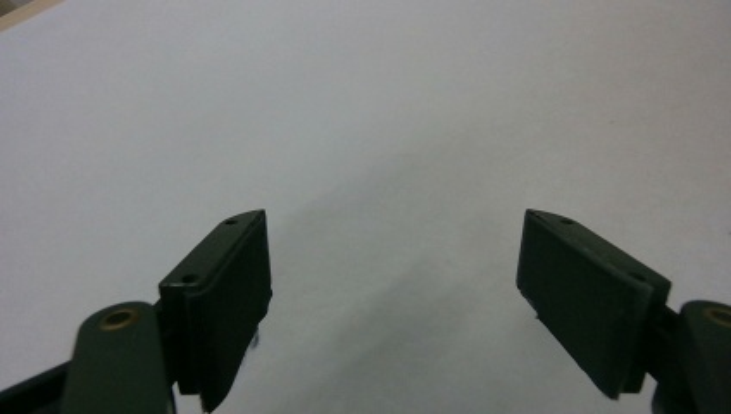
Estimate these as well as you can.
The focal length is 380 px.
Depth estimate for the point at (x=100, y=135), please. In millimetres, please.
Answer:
approximately 212 millimetres
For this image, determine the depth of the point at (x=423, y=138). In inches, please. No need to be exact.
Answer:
approximately 7 inches
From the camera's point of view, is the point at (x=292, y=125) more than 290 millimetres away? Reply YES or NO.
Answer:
NO
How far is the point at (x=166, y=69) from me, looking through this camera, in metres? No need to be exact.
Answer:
approximately 0.23 metres
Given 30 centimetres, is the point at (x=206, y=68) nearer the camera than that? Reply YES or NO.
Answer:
YES
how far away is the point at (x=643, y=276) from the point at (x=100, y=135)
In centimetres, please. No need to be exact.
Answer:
approximately 25 centimetres
